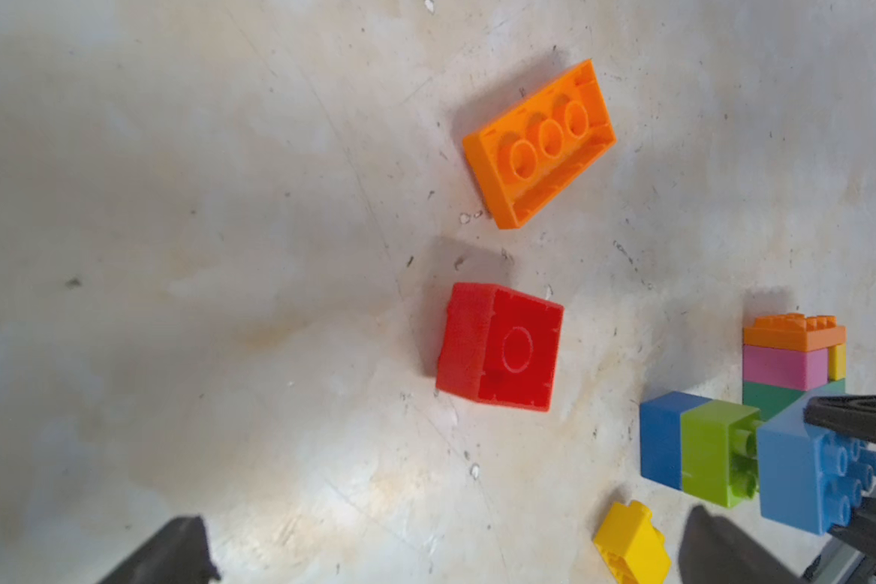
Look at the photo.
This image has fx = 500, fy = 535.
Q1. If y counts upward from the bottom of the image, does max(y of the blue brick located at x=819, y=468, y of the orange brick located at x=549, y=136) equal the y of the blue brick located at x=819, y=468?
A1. no

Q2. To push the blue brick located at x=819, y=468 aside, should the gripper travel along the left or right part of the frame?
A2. right

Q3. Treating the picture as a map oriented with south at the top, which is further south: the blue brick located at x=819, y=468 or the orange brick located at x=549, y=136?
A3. the orange brick

